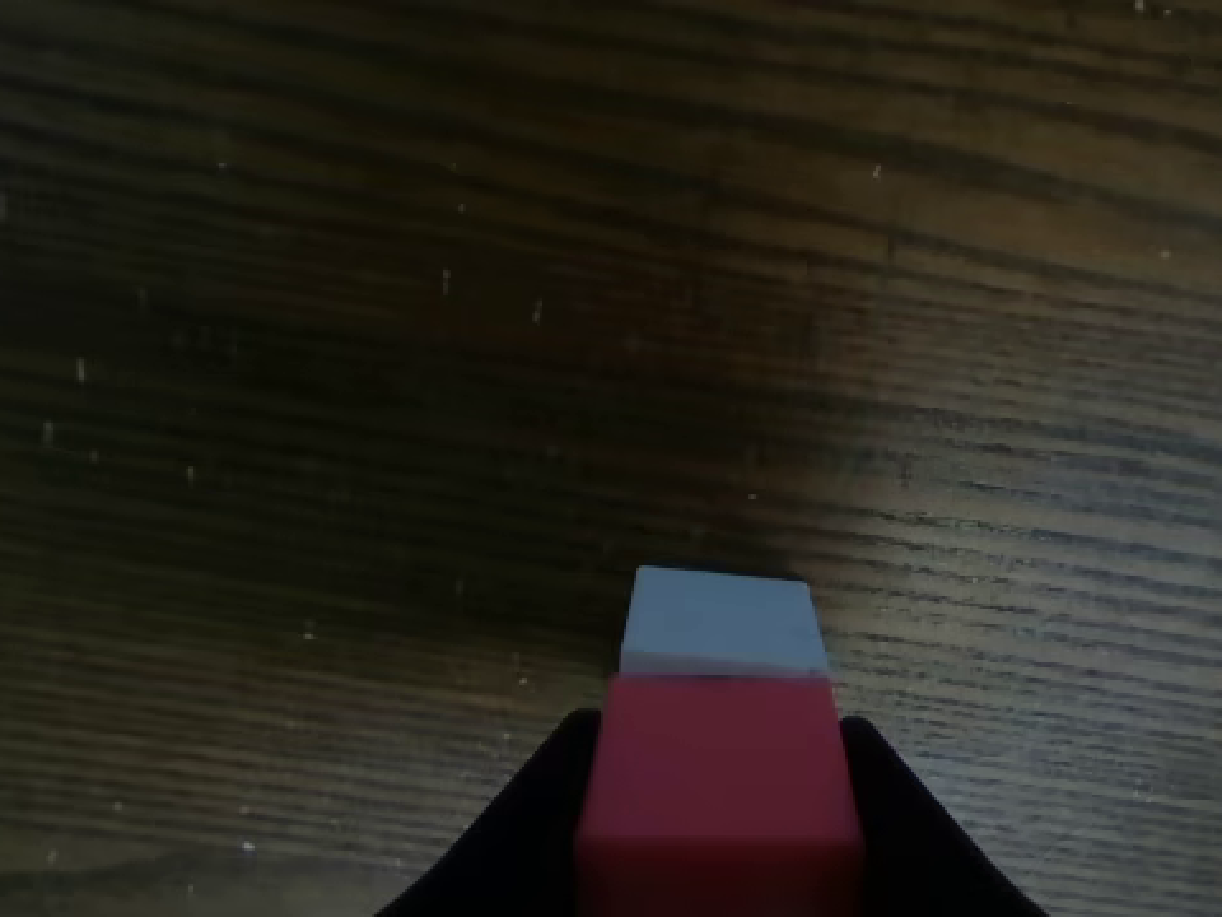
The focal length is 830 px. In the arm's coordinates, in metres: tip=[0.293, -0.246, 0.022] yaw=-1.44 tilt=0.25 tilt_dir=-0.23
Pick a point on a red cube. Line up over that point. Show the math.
Red cube: pixel (716, 824)
Spot straight below the gripper: (709, 766)
Error right in the picture ~ 0.001 m
Error up in the picture ~ 0.008 m (measured in the arm's xy plane; from this camera angle, the point appears below the landing spot)
Picture right, in the arm's axes = (cos(yaw), sin(yaw)) = (cos(-1.44), sin(-1.44)) = (0.130, -0.991)
Picture up, in the arm's axes = (-sin(yaw), cos(yaw)) = (0.991, 0.130)
Move = error right * picture right + error up * picture up = 0.001 * (0.130, -0.991) + 0.008 * (0.991, 0.130) = (0.008, 0.000) m
New position = tip + move = (0.293, -0.246) + (0.008, 0.000) = (0.301, -0.246) m
Length of the move = sqrt(0.008**2 + 0.000**2) = 0.008 m
Lined up to begin with (within 0.02 m)? 0.008 < 0.02, so yes
